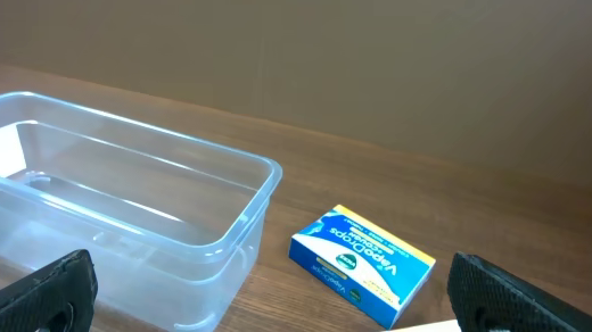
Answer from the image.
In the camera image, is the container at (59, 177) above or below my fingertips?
Above.
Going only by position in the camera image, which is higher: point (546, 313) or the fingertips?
The fingertips.
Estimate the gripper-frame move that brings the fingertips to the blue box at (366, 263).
Right 7.4 cm, down 17.0 cm, forward 18.1 cm.
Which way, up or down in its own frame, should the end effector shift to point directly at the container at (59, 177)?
Down.
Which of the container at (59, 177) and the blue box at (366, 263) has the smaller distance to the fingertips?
The blue box.
